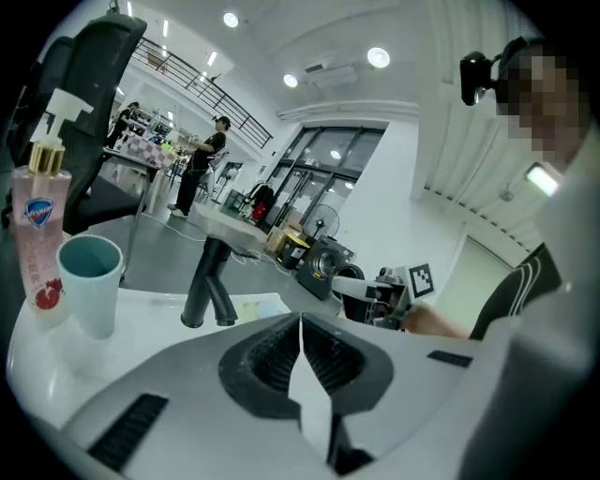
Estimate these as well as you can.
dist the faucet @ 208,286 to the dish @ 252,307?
23.4 centimeters

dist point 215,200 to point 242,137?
292.8 centimeters

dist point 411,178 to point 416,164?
101.9 centimeters

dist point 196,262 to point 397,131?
495.4 centimeters

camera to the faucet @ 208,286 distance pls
19.5 centimeters

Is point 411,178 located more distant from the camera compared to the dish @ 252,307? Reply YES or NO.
YES

